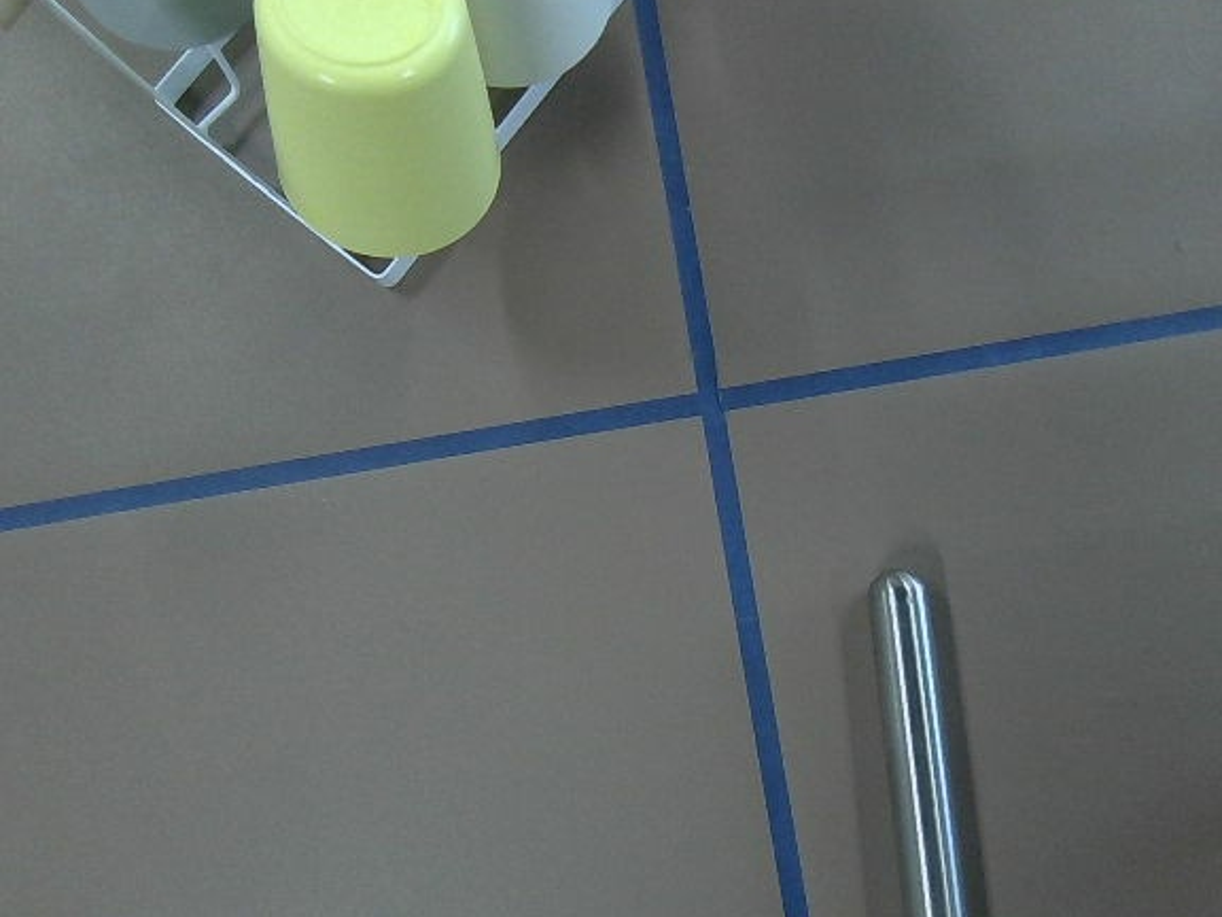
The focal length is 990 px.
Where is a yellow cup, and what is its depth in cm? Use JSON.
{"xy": [374, 83], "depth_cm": 26.8}
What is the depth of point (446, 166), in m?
0.308
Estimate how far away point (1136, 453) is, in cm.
41.0
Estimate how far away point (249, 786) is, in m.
0.414
